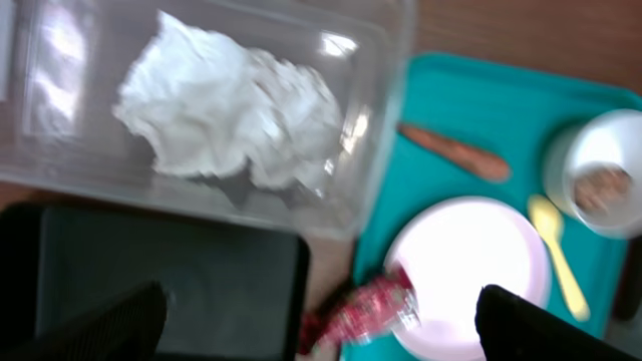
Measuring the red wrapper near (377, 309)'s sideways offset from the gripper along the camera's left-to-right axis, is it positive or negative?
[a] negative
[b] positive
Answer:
b
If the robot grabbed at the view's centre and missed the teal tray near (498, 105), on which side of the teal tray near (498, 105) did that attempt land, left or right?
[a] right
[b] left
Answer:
b
